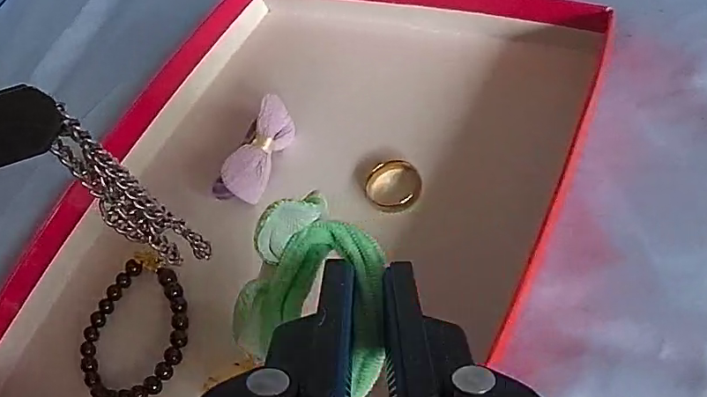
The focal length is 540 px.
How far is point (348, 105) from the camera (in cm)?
25.8
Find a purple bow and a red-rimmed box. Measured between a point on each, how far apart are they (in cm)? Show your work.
Purple bow: at (244, 172), depth: about 23.1 cm
Red-rimmed box: at (474, 85), depth: about 23.9 cm
Gap across the image: about 10.8 cm
Depth gap = 23.9 - 23.1 = 0.8 cm
Straight-line distance = sqrt(gap across the image^2 + depth gap^2) = sqrt(10.8^2 + 0.8^2) = 10.8 cm
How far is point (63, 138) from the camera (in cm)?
14.6
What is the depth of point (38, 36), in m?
0.479
